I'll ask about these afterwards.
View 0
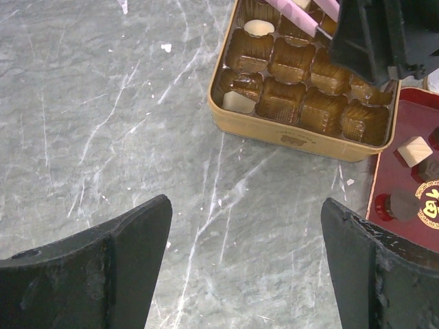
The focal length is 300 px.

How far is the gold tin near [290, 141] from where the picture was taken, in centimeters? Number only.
30.6
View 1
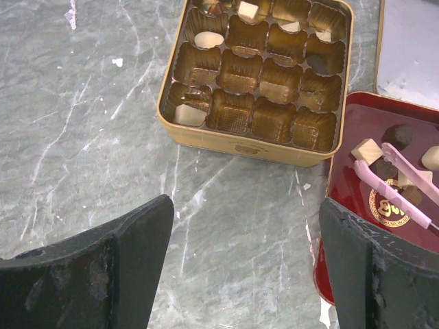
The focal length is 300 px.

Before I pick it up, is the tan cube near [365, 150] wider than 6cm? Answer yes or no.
no
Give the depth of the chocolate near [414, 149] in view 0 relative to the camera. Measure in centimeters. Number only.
32.3
